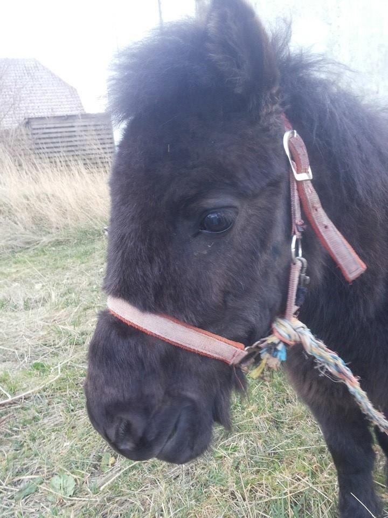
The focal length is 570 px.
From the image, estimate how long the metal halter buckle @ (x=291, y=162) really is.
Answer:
0.054 meters.
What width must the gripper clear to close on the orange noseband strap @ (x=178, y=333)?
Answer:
0.025 meters.
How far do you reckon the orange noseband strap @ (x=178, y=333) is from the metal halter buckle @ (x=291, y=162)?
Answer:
0.210 meters.
